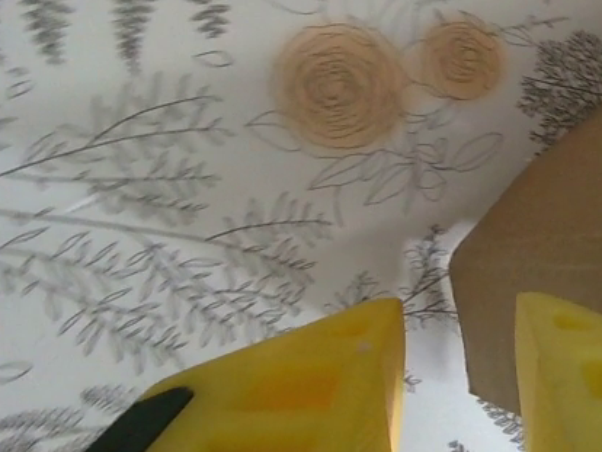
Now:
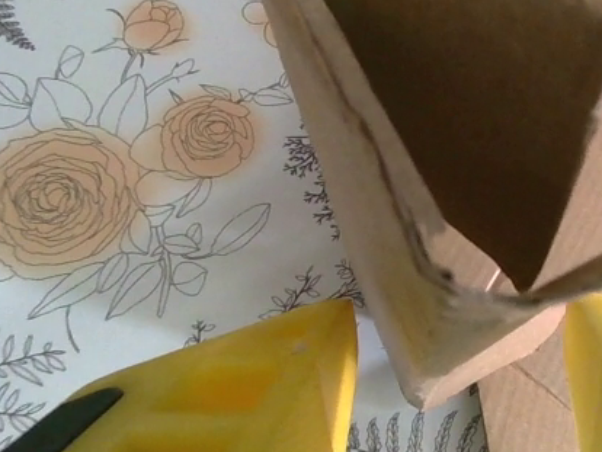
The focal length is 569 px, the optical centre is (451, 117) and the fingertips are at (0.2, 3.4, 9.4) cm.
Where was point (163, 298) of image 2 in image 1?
[410, 198]
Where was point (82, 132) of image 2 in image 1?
[363, 33]
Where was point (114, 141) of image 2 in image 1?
[387, 47]
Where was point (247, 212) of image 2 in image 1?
[483, 138]
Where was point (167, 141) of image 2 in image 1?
[429, 57]
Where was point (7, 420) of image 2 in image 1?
[288, 269]
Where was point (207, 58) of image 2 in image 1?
out of view
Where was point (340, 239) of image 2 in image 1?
[558, 179]
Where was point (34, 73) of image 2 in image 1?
out of view
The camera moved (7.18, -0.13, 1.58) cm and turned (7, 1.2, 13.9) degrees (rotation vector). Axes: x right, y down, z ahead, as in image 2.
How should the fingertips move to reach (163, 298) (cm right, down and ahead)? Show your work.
Same point in image 1: (410, 198)
Lens distortion: small
Corrected for the turn = (410, 198) rotated by (-7, -1.2, -13.9) degrees = (427, 279)
Shift in x = 427 - 163 = 264 px
Pixels from centre = 427 - 451 = -24 px
Depth = (focal length * move right - pixels from centre * move ahead) / shift = (569 * 7.18 - (-24) * 1.58) / 264 = (4085.42 - (-37.92)) / 264 = 4123.34 / 264 = 15.6 cm
Right of the camera = (x - centre x) * depth / focal length = (163 - 451) * 15.6 / 569 = -7.9 cm
Down from the camera = (y - centre y) * depth / focal length = (298 - 117) * 15.6 / 569 = 5.0 cm
Offset = (right, down, depth) - fingertips = (-7.9, 5.0, 15.6) - (0.2, 3.4, 9.4) = (-8.1, 1.6, 6.2) cm
Between the fingers? no
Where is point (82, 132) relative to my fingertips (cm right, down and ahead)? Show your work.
Same point in image 1: (363, 33)
Lens distortion: small
Corrected for the turn = (363, 33) rotated by (-7, -1.2, -13.9) degrees = (342, 127)
Shift in x = 342 - 82 = 260 px
Pixels from centre = 342 - 451 = -109 px
Depth = (focal length * move right - pixels from centre * move ahead) / shift = (569 * 7.18 - (-109) * 1.58) / 260 = (4085.42 - (-172.22)) / 260 = 4257.64 / 260 = 16.4 cm
Right of the camera: about -10.8 cm
Down from the camera: about 0.5 cm
Offset = (right, down, depth) - fingertips = (-10.8, 0.5, 16.4) - (0.2, 3.4, 9.4) = (-11.0, -2.9, 7.0) cm
Between the fingers? no
